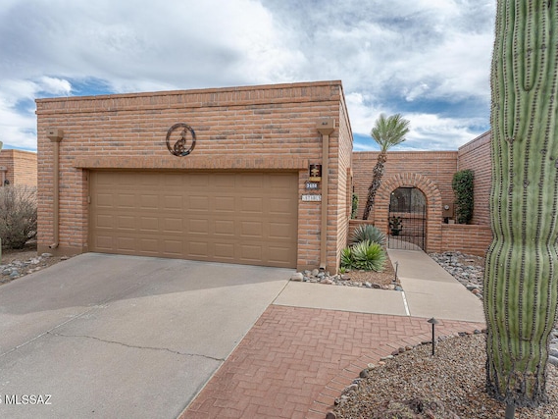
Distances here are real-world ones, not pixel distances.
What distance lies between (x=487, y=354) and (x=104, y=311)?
4.52m

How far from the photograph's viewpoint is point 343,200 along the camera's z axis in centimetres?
802

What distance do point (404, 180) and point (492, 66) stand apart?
7.82m

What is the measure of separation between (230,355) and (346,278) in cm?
337

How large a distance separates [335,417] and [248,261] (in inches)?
181

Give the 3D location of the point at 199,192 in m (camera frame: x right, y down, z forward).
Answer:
(-1.69, -0.36, 7.10)

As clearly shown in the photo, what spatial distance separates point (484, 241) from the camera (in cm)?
955

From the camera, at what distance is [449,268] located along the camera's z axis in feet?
25.8

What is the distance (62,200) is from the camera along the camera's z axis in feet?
25.1

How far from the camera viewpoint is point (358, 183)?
1590 cm

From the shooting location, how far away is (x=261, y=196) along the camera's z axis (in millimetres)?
6761

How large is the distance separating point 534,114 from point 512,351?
1663 mm

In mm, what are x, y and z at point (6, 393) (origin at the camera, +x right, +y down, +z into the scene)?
(-2303, 1557, 2819)

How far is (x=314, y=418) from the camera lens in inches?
96.9

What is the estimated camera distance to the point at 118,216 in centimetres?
756

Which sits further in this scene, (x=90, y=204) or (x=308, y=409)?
(x=90, y=204)

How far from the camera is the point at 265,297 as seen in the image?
201 inches

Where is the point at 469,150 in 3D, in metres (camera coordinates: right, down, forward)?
(7.80, -2.42, 13.71)

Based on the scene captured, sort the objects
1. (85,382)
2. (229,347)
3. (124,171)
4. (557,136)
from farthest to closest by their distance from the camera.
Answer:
(124,171), (229,347), (85,382), (557,136)

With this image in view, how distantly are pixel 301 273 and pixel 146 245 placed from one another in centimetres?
356

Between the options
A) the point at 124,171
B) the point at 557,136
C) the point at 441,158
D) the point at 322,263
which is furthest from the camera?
the point at 441,158

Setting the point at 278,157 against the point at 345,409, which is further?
the point at 278,157

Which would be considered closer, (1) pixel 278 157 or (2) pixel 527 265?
(2) pixel 527 265
